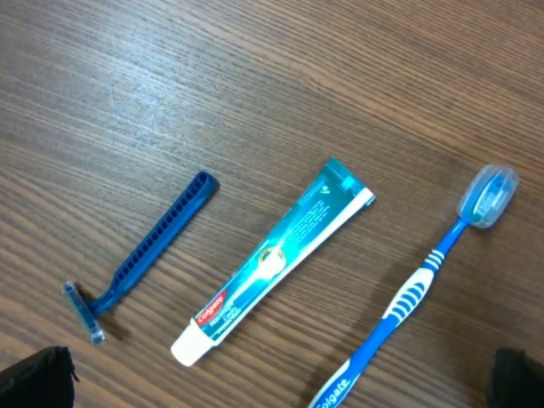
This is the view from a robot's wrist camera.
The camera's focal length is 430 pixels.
From the camera, how far is the blue razor? Answer: 10.0 inches
please estimate depth for the toothbrush @ (x=416, y=295) Answer: 9.5 inches
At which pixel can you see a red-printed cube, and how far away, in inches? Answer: There isn't a red-printed cube in this view.
Find the toothpaste and give the pixel. Answer: (x=276, y=258)
What is the distance between the spot at (x=287, y=14) and the spot at (x=456, y=184), measured point to point? Answer: 5.6 inches
